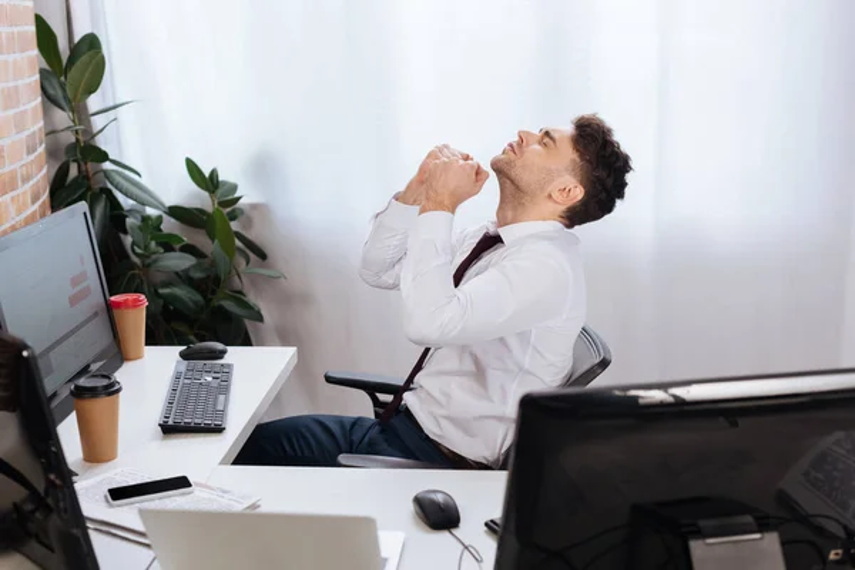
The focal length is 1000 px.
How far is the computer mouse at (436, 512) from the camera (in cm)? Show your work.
Edges: (414, 510), (459, 510)
Physical size ~ 7.0 cm
Size in the image = 459 - 414 = 45 px
Depth = focal length * physical size / size in the image = 1000 * 7.0 / 45 = 155.6 cm
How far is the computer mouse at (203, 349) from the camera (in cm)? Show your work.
Edges: (180, 351), (228, 350)
Physical size ~ 11.3 cm
Size in the image = sqrt((228 - 180)**2 + (351 - 350)**2) = 48 px
Depth = focal length * physical size / size in the image = 1000 * 11.3 / 48 = 235.4 cm
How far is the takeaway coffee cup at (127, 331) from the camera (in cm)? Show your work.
Edges: (123, 293), (139, 359)
Physical size ~ 15.7 cm
Size in the image = sqrt((139 - 123)**2 + (359 - 293)**2) = 68 px
Depth = focal length * physical size / size in the image = 1000 * 15.7 / 68 = 230.9 cm
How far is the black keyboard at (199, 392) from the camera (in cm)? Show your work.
Edges: (193, 360), (193, 433)
Physical size ~ 15.0 cm
Size in the image = 433 - 360 = 73 px
Depth = focal length * physical size / size in the image = 1000 * 15.0 / 73 = 205.5 cm
